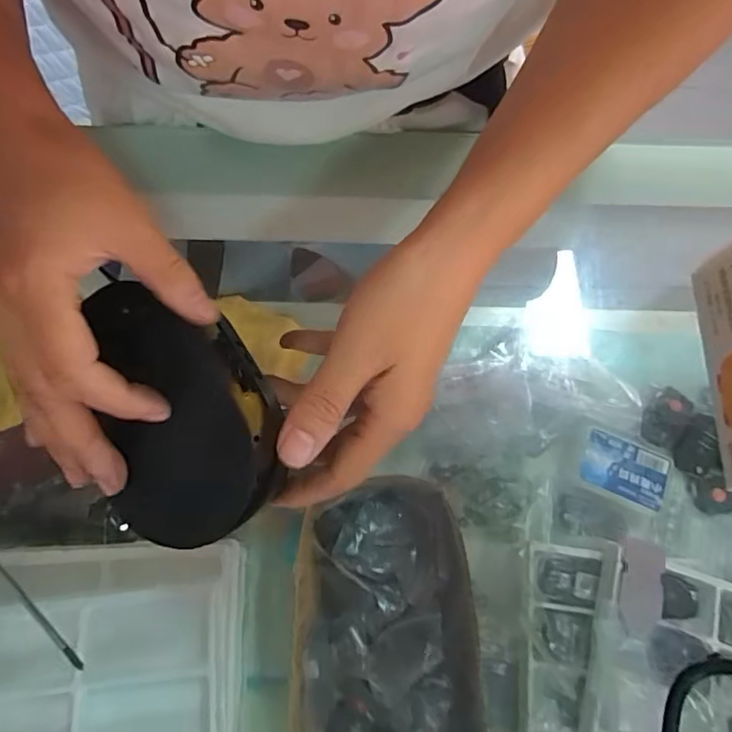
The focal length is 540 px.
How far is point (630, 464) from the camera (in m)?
0.532
